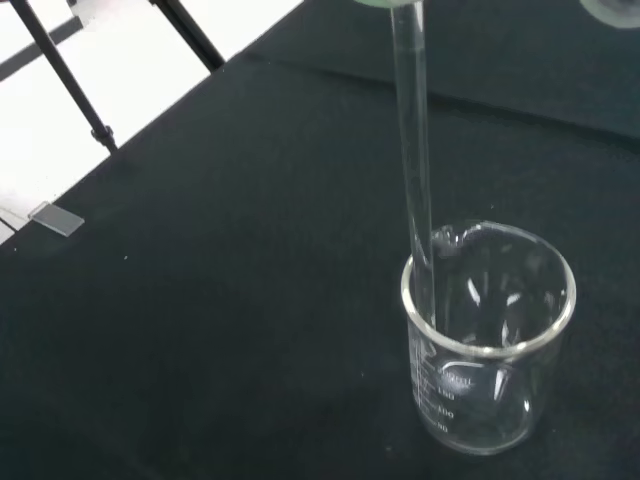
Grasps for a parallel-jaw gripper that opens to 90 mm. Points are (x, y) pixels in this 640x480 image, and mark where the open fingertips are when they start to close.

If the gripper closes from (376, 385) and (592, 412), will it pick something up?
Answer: No

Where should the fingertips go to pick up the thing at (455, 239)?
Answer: [[382, 307], [594, 331]]

